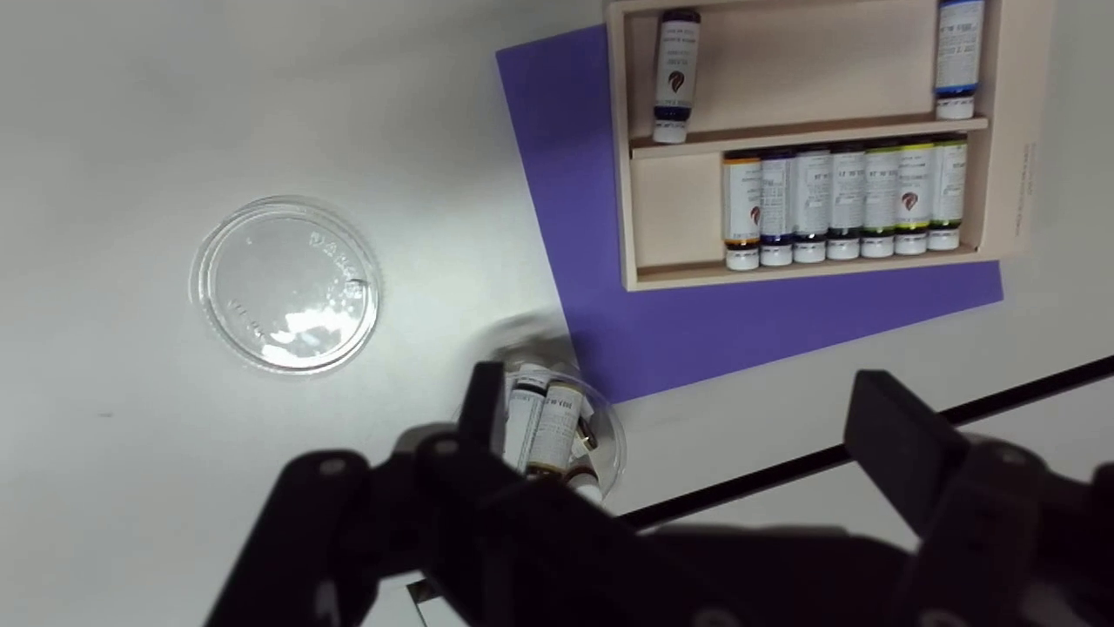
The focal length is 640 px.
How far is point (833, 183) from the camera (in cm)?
42.9
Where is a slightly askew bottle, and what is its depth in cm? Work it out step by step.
Position in the image: (949, 151)
Edge pixels: (944, 250), (952, 134)
Apparent span = sqrt((952 - 944)^2 + (250 - 134)^2) = 116 px
True span ≈ 7.8 cm
Depth = focal length * true span / apparent span = 640 * 7.8 / 116 = 43.0 cm
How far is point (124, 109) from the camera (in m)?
0.394
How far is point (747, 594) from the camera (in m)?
0.082
